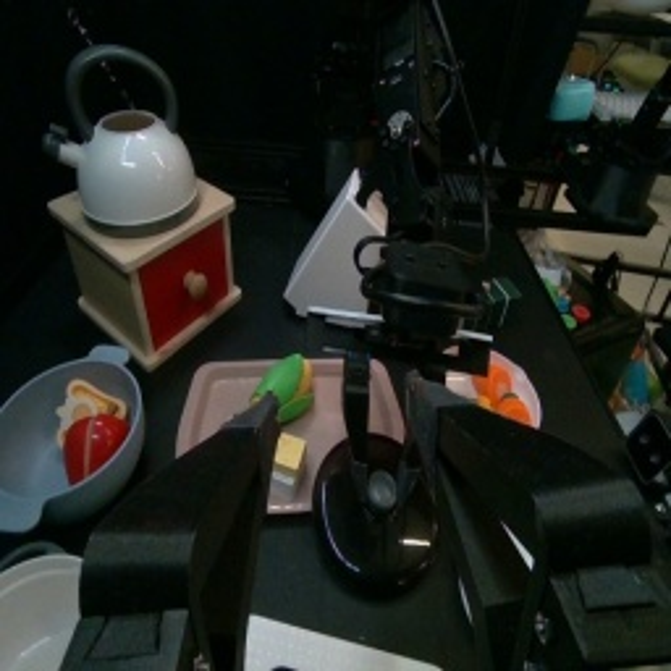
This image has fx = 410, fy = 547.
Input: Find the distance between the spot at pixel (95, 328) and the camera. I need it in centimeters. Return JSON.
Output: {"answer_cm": 49.9}
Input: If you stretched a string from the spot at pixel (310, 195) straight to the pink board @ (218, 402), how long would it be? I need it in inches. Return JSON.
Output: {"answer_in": 13.9}
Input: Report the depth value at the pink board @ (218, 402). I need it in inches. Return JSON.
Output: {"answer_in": 17.0}
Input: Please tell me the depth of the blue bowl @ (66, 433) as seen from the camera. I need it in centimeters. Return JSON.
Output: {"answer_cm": 35.5}
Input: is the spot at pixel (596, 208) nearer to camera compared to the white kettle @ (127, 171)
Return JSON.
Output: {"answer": false}
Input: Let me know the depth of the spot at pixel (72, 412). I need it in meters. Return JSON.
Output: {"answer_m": 0.369}
